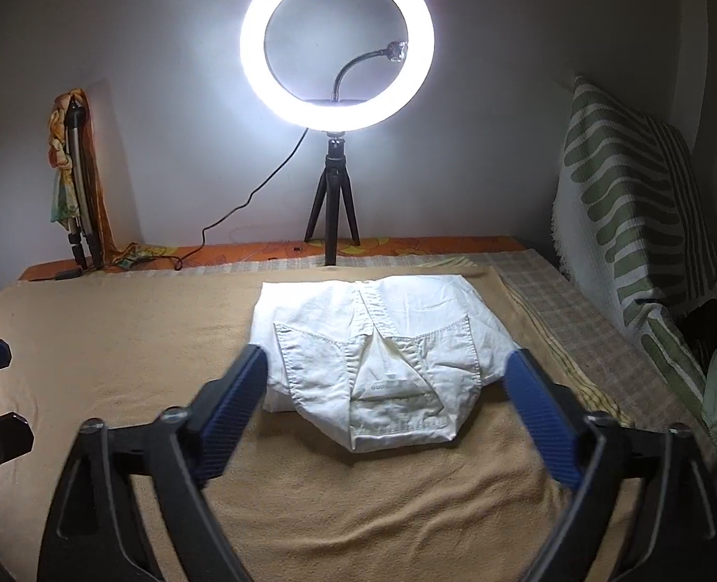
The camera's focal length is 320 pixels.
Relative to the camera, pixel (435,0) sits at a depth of 361 millimetres.
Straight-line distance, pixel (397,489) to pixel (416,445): 47 millimetres.
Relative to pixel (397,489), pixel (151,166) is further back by 207 millimetres.
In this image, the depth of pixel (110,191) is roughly 452 millimetres.
